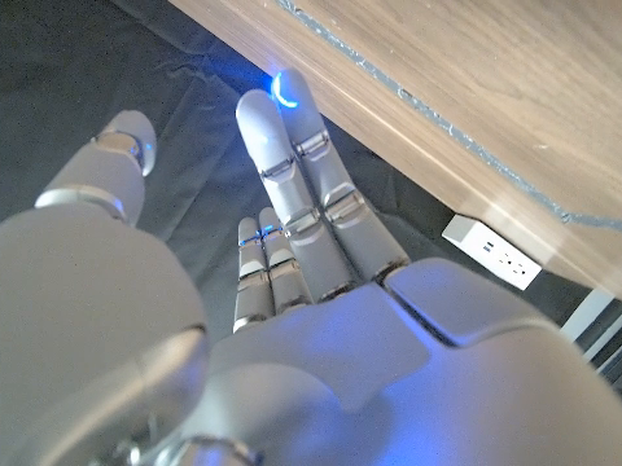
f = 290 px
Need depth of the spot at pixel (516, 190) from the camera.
30.4 centimetres
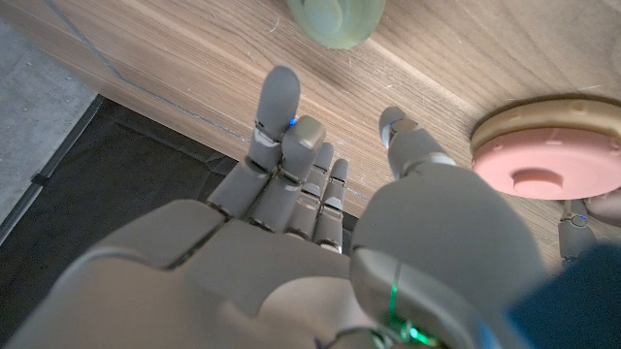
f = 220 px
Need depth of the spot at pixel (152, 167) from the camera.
65.3 centimetres
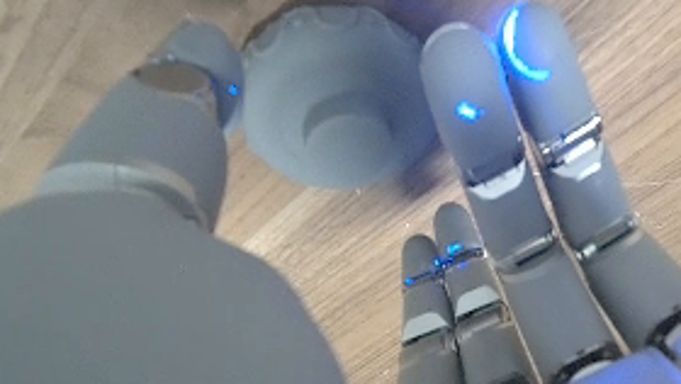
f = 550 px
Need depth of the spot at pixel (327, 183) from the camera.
18.4 centimetres
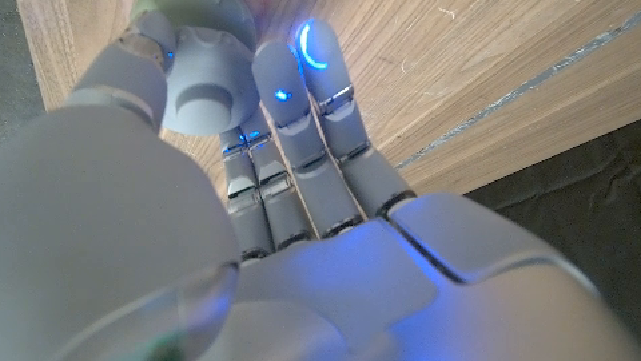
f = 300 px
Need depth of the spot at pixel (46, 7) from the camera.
18.2 centimetres
